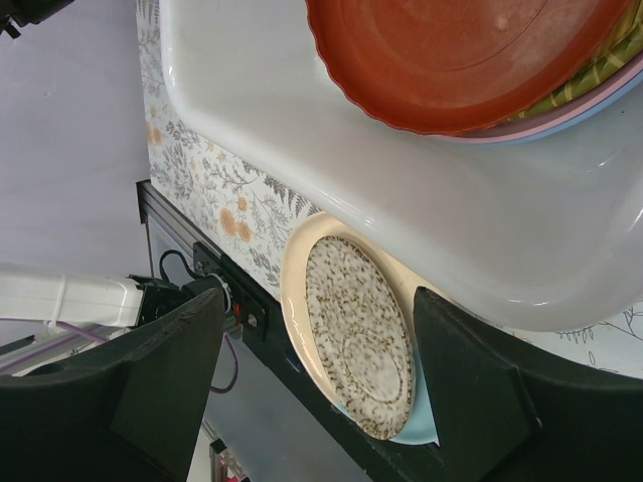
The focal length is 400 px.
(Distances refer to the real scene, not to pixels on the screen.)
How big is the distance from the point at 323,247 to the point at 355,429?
0.872ft

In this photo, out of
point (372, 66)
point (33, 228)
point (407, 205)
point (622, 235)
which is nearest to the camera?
point (622, 235)

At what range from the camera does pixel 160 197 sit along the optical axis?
0.714 m

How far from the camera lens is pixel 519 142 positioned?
0.217m

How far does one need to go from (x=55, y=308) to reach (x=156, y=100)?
344 millimetres

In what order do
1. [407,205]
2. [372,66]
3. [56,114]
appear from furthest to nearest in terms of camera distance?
[56,114], [372,66], [407,205]

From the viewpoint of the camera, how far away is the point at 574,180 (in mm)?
219

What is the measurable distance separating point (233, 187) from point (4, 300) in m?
0.274

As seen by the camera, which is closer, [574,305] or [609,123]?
[574,305]

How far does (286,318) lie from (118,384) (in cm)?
34.0

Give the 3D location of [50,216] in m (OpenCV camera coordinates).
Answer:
(-0.470, -0.042, 0.681)

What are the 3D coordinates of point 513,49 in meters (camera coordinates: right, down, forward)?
(0.101, -0.100, 0.207)

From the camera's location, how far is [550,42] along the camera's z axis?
0.644ft

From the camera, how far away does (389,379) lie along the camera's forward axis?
0.320 metres

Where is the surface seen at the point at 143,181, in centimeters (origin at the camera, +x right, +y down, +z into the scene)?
(-34.2, -11.4, 75.8)

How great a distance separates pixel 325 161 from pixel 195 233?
475mm

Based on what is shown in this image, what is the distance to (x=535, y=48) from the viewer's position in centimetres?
20.1

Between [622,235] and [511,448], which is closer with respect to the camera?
[511,448]

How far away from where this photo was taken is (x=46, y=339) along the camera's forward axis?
77.4cm

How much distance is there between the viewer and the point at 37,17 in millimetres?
401

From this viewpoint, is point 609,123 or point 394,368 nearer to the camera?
point 609,123

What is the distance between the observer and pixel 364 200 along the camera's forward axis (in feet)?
0.625

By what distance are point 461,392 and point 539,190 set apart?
15.5 centimetres
